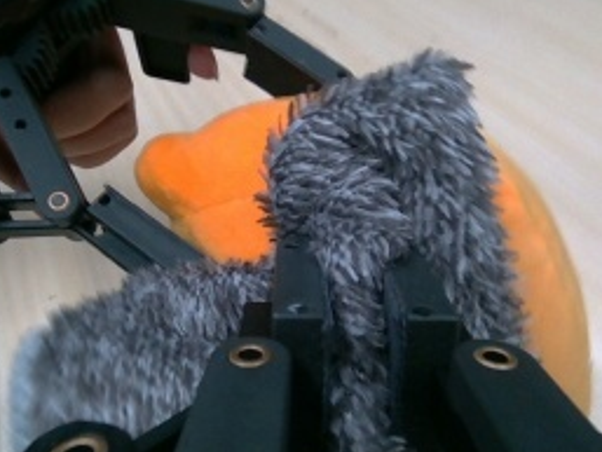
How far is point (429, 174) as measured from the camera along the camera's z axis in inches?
3.41

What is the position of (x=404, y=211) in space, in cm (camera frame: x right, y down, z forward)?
(1.8, -0.2, 8.7)

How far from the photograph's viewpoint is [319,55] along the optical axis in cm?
15.0

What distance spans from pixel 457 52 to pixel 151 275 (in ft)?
1.125

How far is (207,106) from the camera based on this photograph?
36.1cm

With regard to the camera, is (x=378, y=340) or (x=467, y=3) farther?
(x=467, y=3)

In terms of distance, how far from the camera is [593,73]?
343mm

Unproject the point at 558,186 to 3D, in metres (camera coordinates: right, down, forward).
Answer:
(0.138, -0.021, 0.276)

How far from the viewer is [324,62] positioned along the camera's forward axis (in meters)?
0.149

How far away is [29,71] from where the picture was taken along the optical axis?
0.144m

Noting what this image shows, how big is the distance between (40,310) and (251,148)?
0.605 ft

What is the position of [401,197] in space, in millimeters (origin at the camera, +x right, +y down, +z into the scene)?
(17, -5, 87)

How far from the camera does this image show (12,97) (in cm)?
13.4

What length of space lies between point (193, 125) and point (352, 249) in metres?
0.284

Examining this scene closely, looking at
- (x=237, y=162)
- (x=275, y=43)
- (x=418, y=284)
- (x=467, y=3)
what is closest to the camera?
(x=418, y=284)

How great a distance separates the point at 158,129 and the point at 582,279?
0.883 ft

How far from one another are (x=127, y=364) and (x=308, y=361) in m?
0.036

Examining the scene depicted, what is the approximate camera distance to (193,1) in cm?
14.7

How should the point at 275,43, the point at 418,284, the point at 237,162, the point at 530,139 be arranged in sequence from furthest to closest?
the point at 530,139
the point at 275,43
the point at 237,162
the point at 418,284

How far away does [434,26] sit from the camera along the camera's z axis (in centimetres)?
40.8

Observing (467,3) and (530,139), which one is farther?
(467,3)

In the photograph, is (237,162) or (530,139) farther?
(530,139)

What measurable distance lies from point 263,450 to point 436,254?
0.163ft
